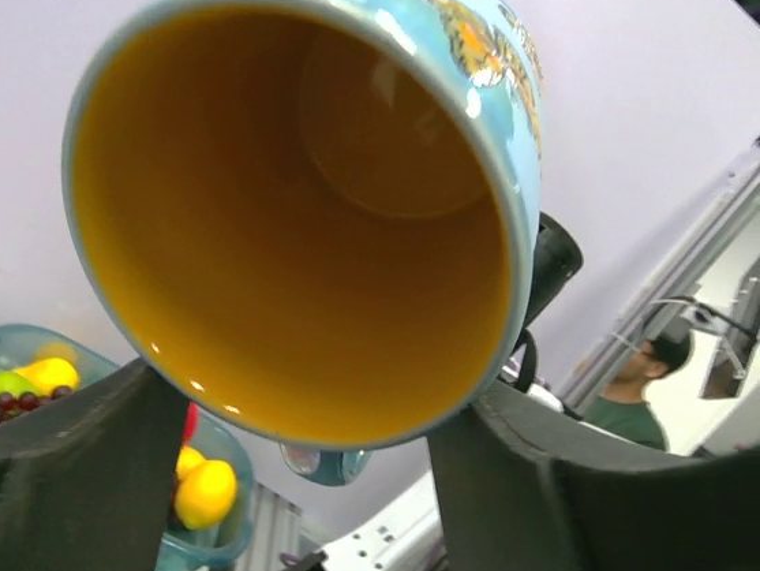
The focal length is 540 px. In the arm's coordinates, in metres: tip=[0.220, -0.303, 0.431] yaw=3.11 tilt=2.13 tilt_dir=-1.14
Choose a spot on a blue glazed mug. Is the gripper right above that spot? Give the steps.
Blue glazed mug: pixel (303, 150)
Spot straight below the gripper: (304, 348)
Gap right in the picture ≈ -0.032 m
Gap up in the picture ≈ 0.017 m
Picture right, in the arm's axes = (cos(yaw), sin(yaw)) = (cos(3.11), sin(3.11)) = (-1.000, 0.032)
Picture up, in the arm's axes = (-sin(yaw), cos(yaw)) = (-0.032, -1.000)
Move = gap right · picture right + gap up · picture up = -0.032 · (-1.000, 0.032) + 0.017 · (-0.032, -1.000) = (0.031, -0.018) m
Target = tip + move = (0.220, -0.303) + (0.031, -0.018) = (0.251, -0.321) m
Distance to move = √(0.031² + (-0.018)²) = 0.036 m
Lined up (within 0.02 m)? 0.036 ≥ 0.02, so no
